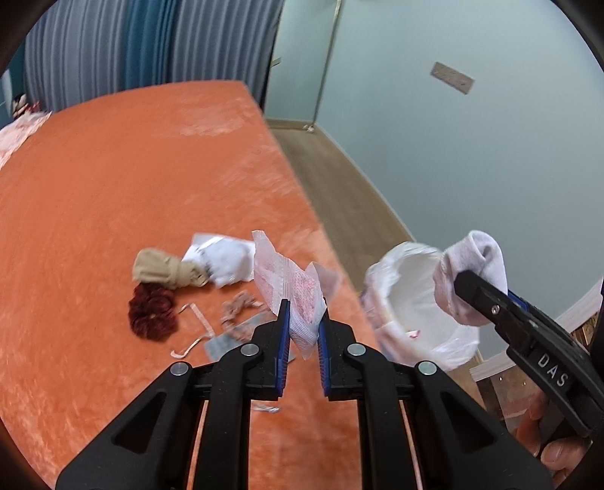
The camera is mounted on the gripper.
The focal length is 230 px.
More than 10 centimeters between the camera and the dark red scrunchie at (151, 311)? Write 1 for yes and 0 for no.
1
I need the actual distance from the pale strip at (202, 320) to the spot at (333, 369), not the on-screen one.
26.2 centimeters.
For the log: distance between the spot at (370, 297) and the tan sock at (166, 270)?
31.0 centimeters.
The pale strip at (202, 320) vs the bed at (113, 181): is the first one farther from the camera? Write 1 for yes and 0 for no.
0
